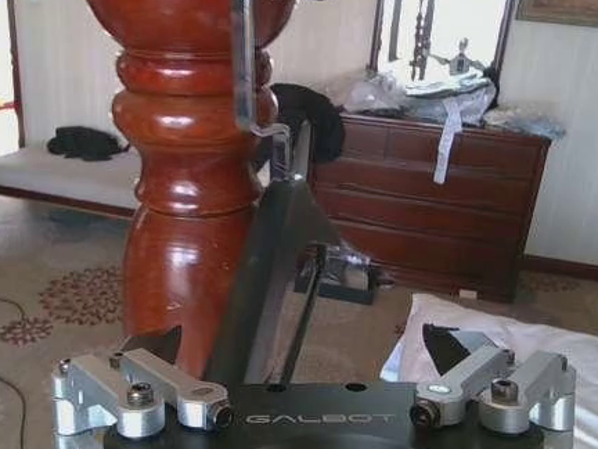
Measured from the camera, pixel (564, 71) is 2.99 m away.
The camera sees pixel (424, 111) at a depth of 2.79 m.
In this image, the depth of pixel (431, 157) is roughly 2.80 m.
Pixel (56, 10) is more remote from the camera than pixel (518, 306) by 0.54 m.
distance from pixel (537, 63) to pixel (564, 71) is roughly 0.15 m
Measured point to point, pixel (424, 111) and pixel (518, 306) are 1.15 m apart.
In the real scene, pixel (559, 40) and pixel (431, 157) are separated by 0.98 m, point to point.
